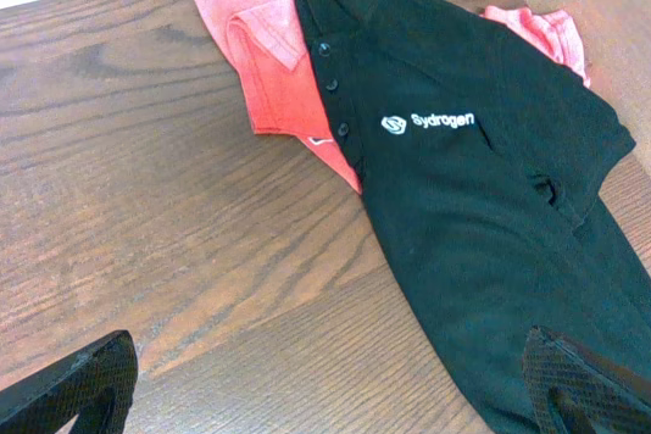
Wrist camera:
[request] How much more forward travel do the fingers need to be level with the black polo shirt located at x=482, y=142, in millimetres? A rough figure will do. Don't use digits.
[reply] two hundred eighty-one millimetres
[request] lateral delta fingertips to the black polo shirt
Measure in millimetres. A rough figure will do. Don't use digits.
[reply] right one hundred thirty-nine millimetres
